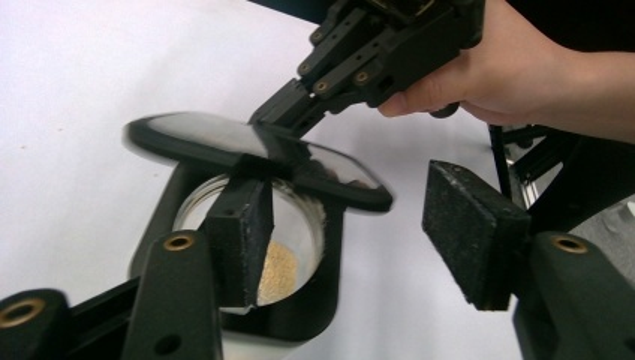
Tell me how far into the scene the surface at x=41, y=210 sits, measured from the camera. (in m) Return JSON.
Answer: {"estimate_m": 0.186}
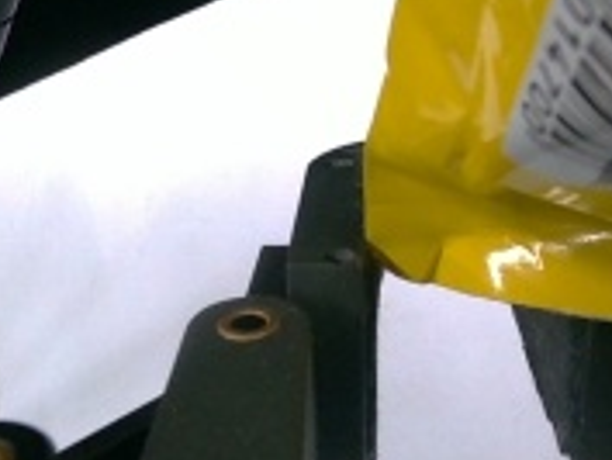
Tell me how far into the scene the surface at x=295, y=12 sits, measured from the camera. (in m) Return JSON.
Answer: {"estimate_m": 0.364}
